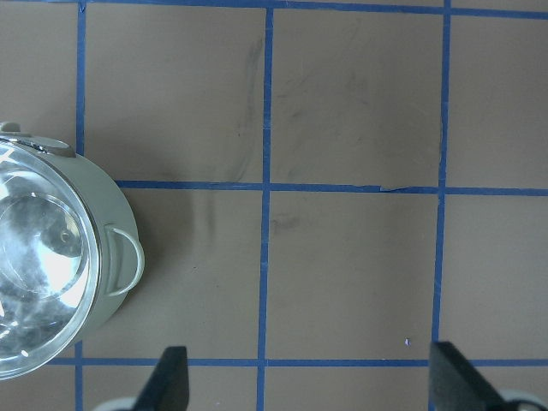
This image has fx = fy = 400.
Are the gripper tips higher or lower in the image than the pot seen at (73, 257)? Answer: lower
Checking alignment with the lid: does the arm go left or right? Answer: left
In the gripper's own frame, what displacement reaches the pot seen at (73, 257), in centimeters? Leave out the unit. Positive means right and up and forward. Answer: [-25.5, -3.2, 31.1]
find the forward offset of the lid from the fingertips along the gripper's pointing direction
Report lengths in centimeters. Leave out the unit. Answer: 30.8
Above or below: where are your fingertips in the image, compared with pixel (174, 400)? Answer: above
